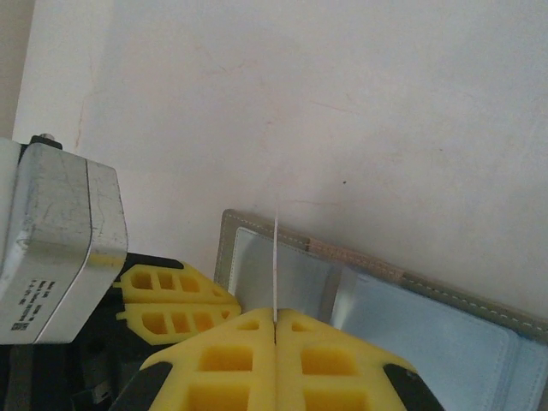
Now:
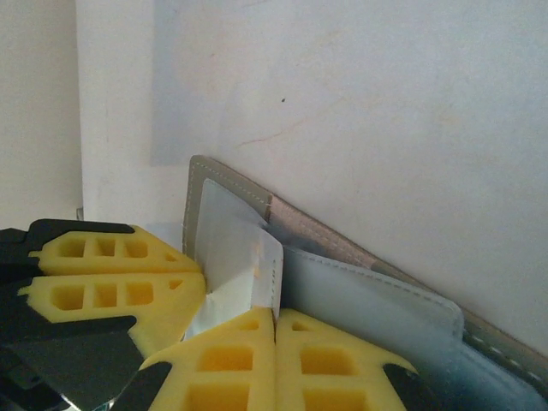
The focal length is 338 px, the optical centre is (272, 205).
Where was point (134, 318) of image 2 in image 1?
hidden
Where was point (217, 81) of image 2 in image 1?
[272, 146]
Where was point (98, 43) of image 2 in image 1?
[74, 42]
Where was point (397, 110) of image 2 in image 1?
[439, 215]
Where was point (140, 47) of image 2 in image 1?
[159, 78]
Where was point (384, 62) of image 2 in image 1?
[433, 186]
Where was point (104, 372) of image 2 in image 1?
hidden
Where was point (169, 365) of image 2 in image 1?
on the gripper
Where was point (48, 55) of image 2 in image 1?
out of view
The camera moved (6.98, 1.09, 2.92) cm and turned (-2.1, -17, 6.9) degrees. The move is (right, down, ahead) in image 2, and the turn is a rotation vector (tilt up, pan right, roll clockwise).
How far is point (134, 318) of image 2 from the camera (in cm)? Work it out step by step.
Match in image 1: hidden, so can't triangulate
Estimated depth ≈ 12.0 cm
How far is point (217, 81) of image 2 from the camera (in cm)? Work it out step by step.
Match in image 1: (272, 146)
Lens distortion: small
Corrected for the turn = (272, 146) rotated by (2.1, 17, -6.9) degrees = (367, 124)
Disparity in x = 367 - 217 = 150 px
Pixels from centre = 367 - 272 = 95 px
Depth = (focal length · move right - pixels from centre · move ahead) / disparity = (338 · 6.98 - 95 · 2.92) / 150 = (2359.24 - 277.4) / 150 = 2081.84 / 150 = 13.9 cm
